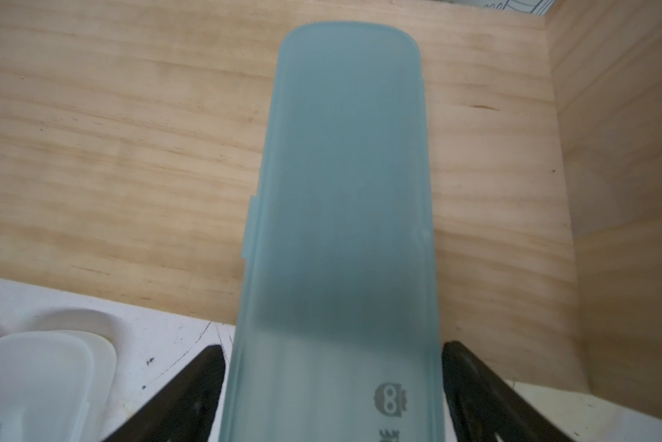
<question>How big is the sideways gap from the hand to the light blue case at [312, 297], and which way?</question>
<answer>0.7 centimetres left to line up with the light blue case.</answer>
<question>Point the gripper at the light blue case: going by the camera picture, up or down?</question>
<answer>Nudge it up.</answer>
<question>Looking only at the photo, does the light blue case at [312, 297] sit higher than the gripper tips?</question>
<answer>Yes.</answer>
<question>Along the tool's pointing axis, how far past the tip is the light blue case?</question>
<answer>Something like 0.7 centimetres.</answer>
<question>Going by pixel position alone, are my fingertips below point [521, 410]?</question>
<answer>No.</answer>
